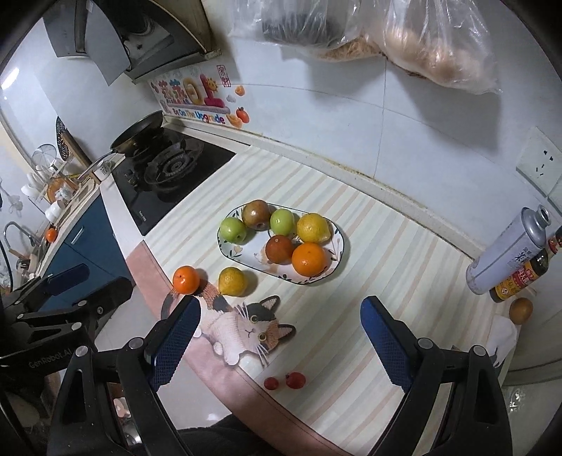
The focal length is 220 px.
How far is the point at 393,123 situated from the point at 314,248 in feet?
0.924

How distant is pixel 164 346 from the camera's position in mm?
72

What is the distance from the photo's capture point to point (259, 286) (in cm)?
43.1

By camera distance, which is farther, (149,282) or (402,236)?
(149,282)

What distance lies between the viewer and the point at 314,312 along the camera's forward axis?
1.257ft

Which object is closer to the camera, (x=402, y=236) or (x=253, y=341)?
(x=253, y=341)

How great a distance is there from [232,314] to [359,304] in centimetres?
24.7

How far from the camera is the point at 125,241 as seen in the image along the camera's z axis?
579mm

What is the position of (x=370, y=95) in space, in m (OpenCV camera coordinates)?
(0.166, -0.260, 0.306)

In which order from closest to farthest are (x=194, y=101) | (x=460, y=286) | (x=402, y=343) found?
(x=402, y=343), (x=460, y=286), (x=194, y=101)

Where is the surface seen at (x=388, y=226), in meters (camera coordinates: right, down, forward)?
(0.246, -0.028, 0.448)

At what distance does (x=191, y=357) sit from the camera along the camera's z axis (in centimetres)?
36.8

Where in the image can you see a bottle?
(520, 279)

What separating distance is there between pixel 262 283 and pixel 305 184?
0.928ft

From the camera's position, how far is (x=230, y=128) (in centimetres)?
72.0

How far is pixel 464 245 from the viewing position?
360 mm

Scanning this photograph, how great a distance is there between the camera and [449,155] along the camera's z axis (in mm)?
275

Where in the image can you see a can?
[506,254]

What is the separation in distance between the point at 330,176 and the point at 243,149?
32.8 centimetres
